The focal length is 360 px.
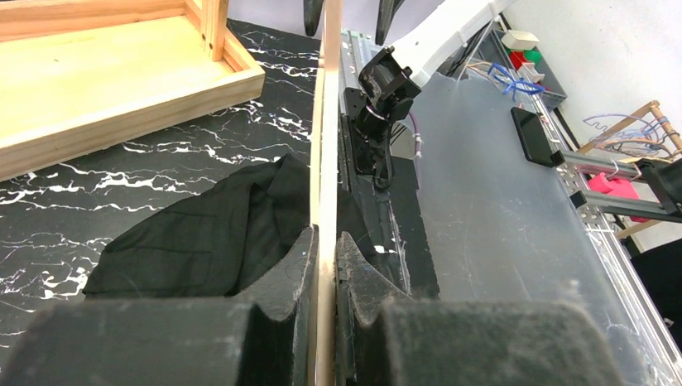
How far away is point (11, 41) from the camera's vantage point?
485 mm

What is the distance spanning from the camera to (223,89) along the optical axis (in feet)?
1.723

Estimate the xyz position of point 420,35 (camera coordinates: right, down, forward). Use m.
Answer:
(0.111, -0.222, 0.506)

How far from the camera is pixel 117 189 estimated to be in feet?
1.423

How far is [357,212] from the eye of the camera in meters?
0.508

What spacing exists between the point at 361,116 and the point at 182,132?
11.06 inches

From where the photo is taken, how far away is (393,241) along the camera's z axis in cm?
53.7

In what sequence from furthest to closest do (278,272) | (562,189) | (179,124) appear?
(562,189) > (179,124) > (278,272)

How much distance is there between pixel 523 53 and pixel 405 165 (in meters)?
2.648

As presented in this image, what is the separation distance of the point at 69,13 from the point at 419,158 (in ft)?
1.956

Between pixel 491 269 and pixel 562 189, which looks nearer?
pixel 491 269

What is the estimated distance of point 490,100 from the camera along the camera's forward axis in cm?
85.8

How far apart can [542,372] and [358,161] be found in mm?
568

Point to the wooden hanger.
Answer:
(328, 118)

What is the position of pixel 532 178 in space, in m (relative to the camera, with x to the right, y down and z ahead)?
(0.400, -0.030, 0.751)

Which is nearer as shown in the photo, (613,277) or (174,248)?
(174,248)

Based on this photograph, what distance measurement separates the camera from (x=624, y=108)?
7.406ft

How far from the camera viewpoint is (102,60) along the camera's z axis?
522 millimetres
